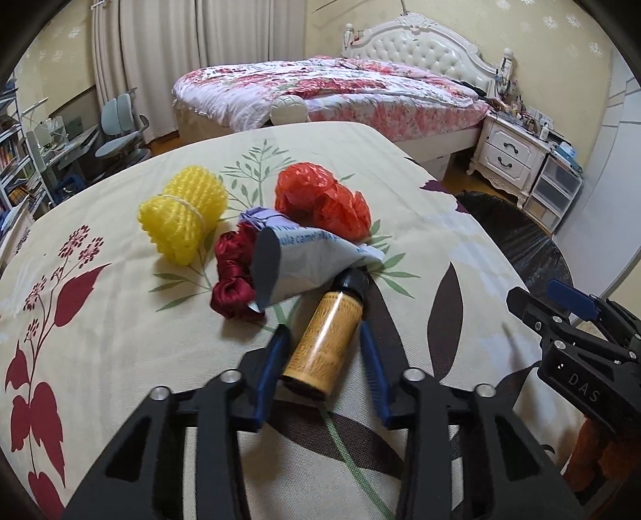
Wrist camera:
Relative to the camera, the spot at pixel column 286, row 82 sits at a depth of 24.6 in.
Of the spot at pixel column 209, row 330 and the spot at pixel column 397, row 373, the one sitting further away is the spot at pixel column 209, row 330.
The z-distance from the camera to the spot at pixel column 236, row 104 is 21.5 in.
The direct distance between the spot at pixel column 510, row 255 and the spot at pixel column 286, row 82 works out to 31.4 in.
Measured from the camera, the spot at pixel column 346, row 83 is 26.4 in away.
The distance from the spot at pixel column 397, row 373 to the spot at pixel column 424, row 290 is 3.4 in.
